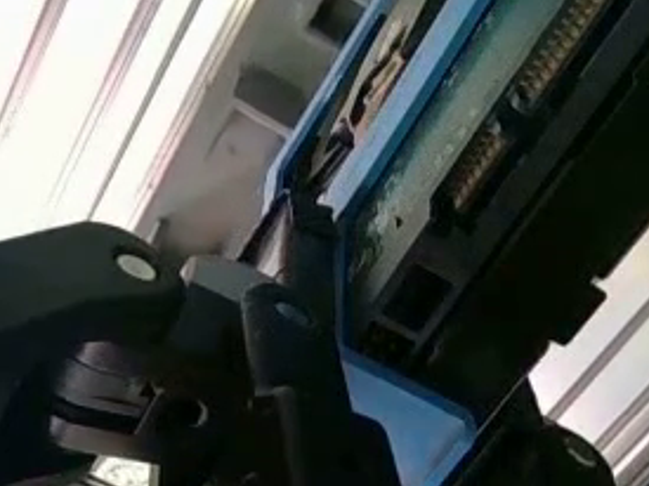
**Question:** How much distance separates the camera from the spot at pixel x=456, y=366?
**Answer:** 13.3 cm

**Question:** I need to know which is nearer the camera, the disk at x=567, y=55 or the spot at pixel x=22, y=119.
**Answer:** The disk at x=567, y=55

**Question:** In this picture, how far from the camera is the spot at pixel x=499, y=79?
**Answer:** 13.0 cm

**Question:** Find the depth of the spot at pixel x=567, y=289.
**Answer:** 12.8 cm

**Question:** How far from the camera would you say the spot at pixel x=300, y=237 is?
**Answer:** 15.2 cm

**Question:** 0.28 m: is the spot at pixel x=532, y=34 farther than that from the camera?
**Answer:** No

